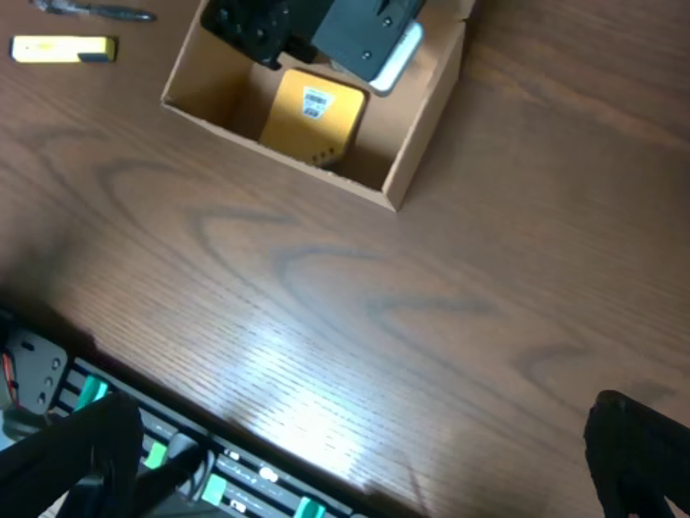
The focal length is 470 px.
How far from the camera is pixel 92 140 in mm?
482

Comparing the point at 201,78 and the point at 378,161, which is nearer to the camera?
the point at 201,78

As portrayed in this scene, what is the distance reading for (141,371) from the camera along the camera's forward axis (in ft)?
1.529

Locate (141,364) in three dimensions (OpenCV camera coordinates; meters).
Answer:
(-0.201, 0.105, 0.466)

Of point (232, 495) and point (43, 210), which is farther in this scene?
point (43, 210)

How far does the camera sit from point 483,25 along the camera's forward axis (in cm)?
41.1

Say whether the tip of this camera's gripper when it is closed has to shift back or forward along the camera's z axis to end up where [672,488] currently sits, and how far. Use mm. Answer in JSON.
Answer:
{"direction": "back", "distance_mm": 28}

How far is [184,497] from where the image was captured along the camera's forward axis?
0.429 meters

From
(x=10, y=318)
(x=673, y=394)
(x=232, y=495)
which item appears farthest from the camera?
(x=10, y=318)

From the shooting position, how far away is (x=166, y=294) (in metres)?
0.463

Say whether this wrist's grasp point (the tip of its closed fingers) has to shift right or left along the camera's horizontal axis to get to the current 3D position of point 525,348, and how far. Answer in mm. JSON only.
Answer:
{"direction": "right", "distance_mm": 154}

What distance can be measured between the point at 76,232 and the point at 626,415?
20.47 inches

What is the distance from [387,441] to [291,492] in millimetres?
98

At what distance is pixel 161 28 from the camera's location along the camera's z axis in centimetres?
47.0

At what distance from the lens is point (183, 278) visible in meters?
0.459

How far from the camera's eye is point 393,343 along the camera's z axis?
1.378 ft

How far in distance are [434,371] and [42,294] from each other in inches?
16.01

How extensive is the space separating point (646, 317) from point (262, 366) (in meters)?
0.339

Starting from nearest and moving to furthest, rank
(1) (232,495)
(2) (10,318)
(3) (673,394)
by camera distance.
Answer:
(3) (673,394), (1) (232,495), (2) (10,318)

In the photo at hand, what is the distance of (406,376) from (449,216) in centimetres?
14.8

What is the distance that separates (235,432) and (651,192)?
43.0 cm

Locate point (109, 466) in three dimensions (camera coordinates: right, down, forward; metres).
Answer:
(-0.043, 0.038, 0.086)

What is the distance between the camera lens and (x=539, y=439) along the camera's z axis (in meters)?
0.395

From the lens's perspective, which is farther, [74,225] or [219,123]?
[74,225]

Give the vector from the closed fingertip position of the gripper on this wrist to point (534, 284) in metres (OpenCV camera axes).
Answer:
(0.161, -0.013, 0.304)

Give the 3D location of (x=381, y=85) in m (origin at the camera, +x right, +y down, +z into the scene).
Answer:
(0.020, -0.096, 0.257)

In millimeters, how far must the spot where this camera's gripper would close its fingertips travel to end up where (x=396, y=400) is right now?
339
